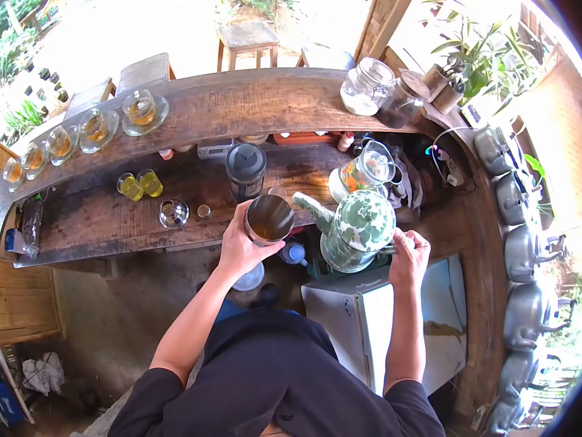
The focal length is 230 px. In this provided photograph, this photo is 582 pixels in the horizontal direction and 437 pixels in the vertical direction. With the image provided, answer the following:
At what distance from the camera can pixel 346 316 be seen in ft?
2.495

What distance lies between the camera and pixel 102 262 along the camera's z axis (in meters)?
1.159

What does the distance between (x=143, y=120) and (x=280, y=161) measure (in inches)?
16.35

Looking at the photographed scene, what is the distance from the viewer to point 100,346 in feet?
3.602

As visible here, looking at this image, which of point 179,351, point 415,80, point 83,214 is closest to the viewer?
point 179,351

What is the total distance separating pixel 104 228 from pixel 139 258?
37.27 inches

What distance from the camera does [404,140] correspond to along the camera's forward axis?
690 mm

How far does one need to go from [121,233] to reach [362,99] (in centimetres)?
80.3

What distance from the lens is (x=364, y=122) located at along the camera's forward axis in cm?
57.8

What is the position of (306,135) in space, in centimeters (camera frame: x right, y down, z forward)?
(5.1, -26.2, 68.3)

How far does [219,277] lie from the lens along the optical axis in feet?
1.246

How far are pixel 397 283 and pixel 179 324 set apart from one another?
0.396 m

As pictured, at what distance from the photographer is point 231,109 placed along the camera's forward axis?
508 millimetres

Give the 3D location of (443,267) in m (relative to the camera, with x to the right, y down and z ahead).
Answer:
(0.609, 0.191, 0.728)

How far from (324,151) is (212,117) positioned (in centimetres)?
36.5

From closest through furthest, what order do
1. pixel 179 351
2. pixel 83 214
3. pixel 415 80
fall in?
pixel 179 351, pixel 415 80, pixel 83 214

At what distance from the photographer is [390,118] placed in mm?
587

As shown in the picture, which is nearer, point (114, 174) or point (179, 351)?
point (179, 351)

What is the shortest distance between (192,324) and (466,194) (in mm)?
1010

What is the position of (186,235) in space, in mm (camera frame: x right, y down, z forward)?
(-280, 46, 557)

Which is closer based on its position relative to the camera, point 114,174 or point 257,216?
point 257,216

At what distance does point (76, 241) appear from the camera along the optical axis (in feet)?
1.567

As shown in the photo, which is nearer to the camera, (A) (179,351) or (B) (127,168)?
(A) (179,351)
